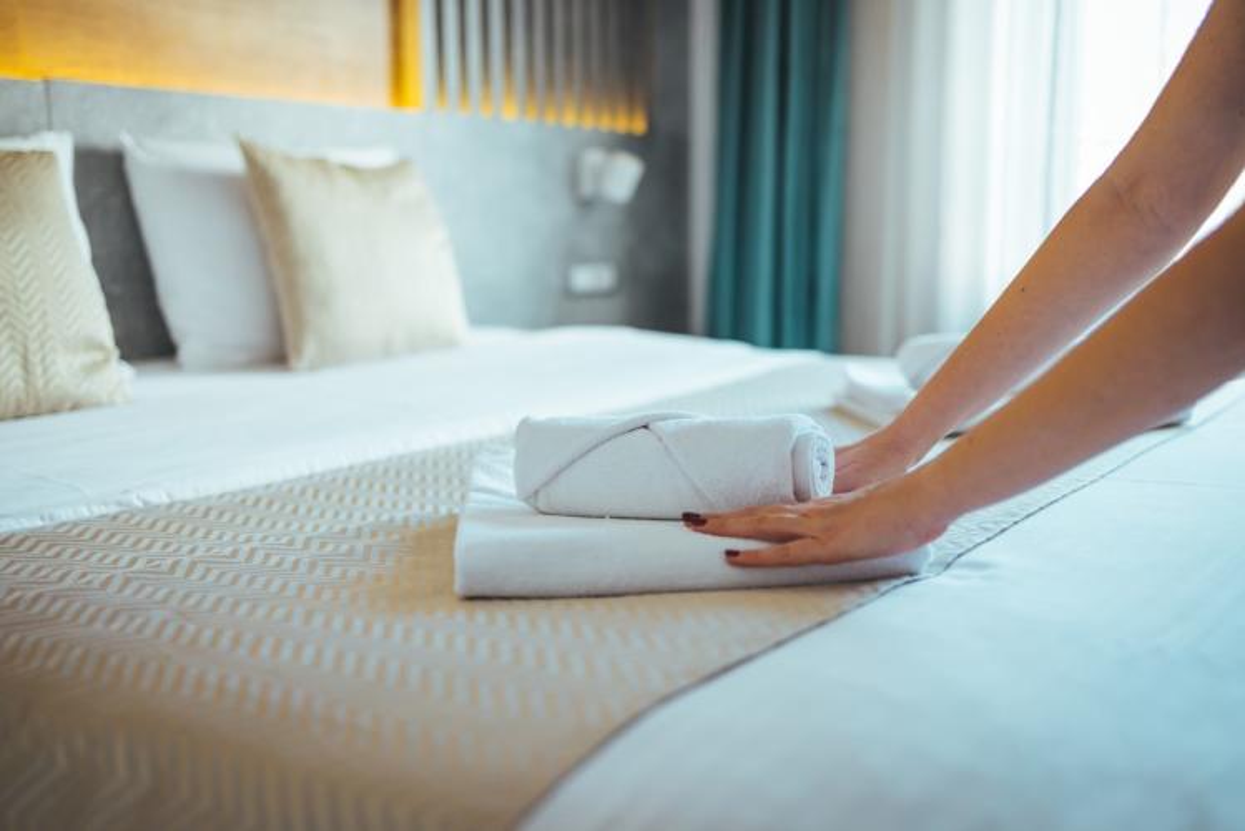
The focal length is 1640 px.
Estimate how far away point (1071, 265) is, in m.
1.791
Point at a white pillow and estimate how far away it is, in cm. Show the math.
Pixel: (208, 248)
Opposite edges: (188, 145), (235, 364)
Span in the image = sqrt((235 - 188)^2 + (364 - 145)^2) = 224 px
Actual span: about 38.6 cm
Depth = focal length * actual span / span in the image = 1640 * 38.6 / 224 = 282.6 cm
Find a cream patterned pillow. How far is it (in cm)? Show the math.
Pixel: (354, 258)
Opposite edges: (246, 142), (431, 348)
Span in the image = sqrt((431 - 246)^2 + (348 - 142)^2) = 277 px
Actual span: about 48.0 cm
Depth = focal length * actual span / span in the image = 1640 * 48.0 / 277 = 284.2 cm
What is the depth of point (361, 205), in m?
2.903
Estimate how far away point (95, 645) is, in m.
1.551
